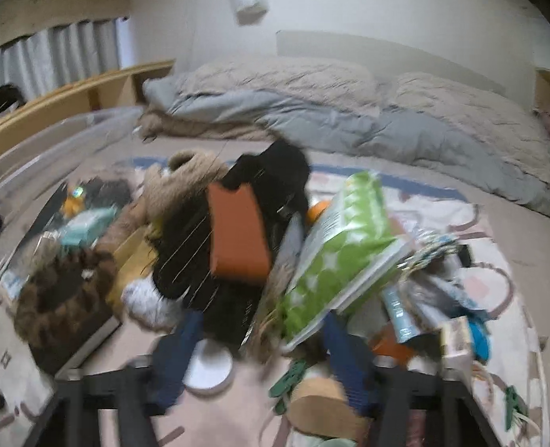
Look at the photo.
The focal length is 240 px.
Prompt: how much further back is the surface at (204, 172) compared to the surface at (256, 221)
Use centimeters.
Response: 7.3 cm.

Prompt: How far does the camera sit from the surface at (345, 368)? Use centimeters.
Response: 7.4 cm.

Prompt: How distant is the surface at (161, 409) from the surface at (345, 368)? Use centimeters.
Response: 6.4 cm.

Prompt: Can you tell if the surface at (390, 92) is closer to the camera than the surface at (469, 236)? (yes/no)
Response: No.

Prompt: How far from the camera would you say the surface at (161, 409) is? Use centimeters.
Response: 5.1 cm.

